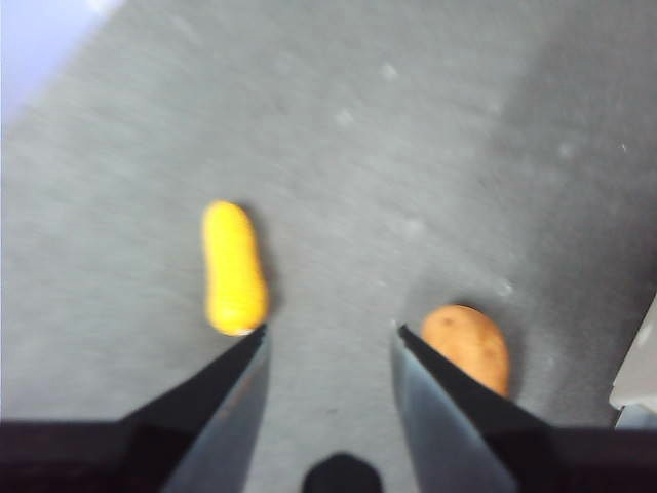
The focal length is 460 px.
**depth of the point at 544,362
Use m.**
0.349

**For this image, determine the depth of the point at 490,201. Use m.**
0.407

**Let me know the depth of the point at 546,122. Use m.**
0.423

